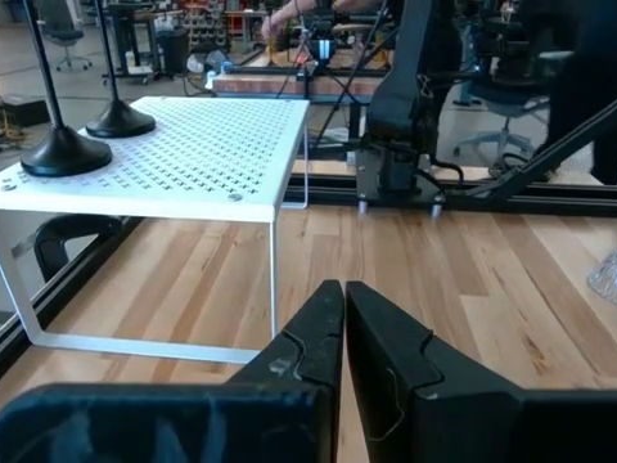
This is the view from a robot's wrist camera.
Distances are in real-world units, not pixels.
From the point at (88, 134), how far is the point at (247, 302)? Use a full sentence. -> In the real scene, the point at (88, 134) and the point at (247, 302) are separated by 23.6 cm, point to point.
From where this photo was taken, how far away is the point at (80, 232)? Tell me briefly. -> The depth of the point at (80, 232) is 50.2 cm.
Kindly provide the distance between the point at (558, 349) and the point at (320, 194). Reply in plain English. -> Straight-line distance, the point at (558, 349) to the point at (320, 194): 36.9 cm.
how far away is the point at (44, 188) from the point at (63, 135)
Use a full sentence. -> A straight line from the point at (63, 135) to the point at (44, 188) would be 5.4 cm long.
